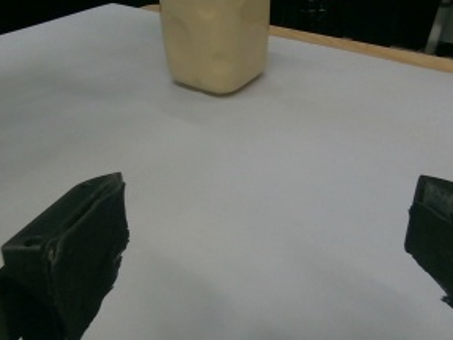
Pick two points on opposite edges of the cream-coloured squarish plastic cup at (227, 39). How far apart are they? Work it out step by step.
Actual size: about 9.7 cm
Edges: (164, 39), (267, 39)
Size in the image = 267 - 164 = 103 px
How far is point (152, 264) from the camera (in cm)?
18.5
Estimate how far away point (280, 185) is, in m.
0.230
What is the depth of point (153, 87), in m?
0.350
